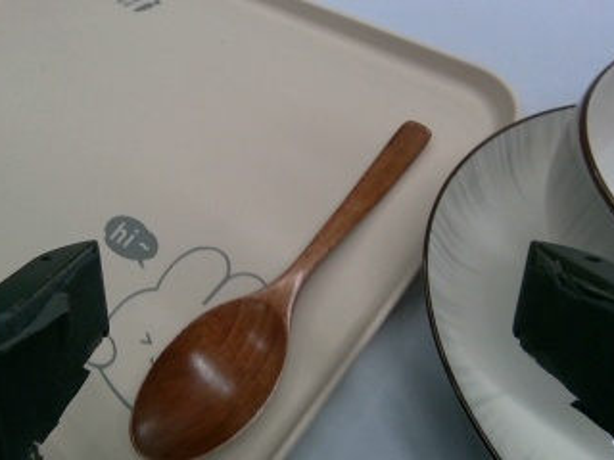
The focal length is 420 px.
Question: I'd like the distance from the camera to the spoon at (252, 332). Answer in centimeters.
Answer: 15.4

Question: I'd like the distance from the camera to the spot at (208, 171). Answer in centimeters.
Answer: 21.0

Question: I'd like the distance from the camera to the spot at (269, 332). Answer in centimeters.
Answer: 15.5

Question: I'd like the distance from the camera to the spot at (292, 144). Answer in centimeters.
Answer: 21.7

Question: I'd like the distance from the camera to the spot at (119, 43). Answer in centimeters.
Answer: 26.8

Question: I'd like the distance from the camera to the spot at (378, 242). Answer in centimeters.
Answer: 18.6

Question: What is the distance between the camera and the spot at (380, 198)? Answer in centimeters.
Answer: 19.5

